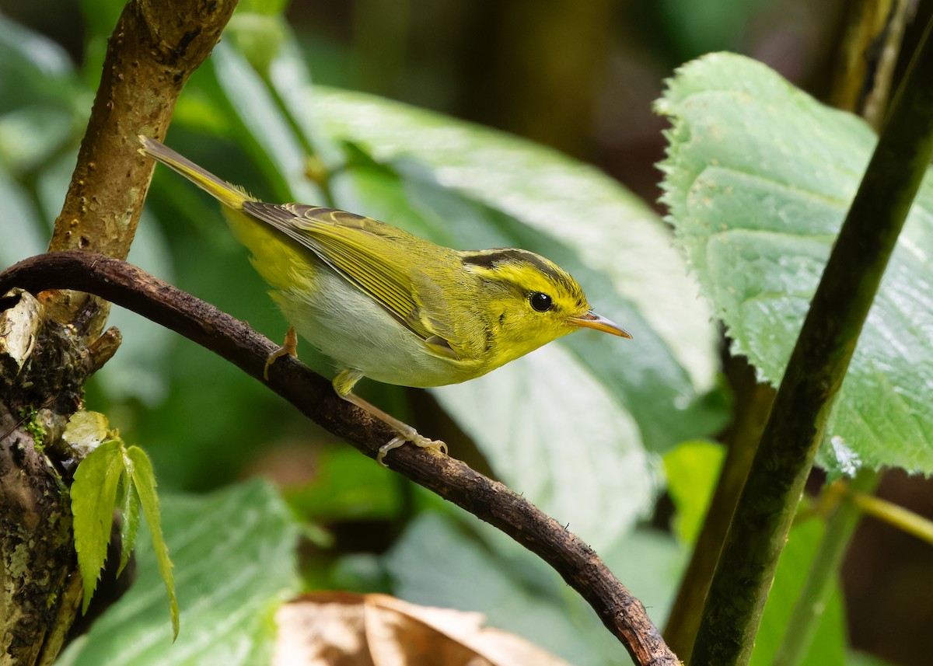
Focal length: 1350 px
How long do you think the bird is? Give it in cm. A rough figure will do. ~10 cm
What gripper opening do I need for the bird? Give it in cm. A rough figure will do. ~4 cm
How far is the bird from where the picture was taken? Give it in cm. A rough figure will do. ~27 cm
Estimate depth: the dry brown leaf @ [393, 634]. Give it in cm. A rough figure will do. ~23 cm
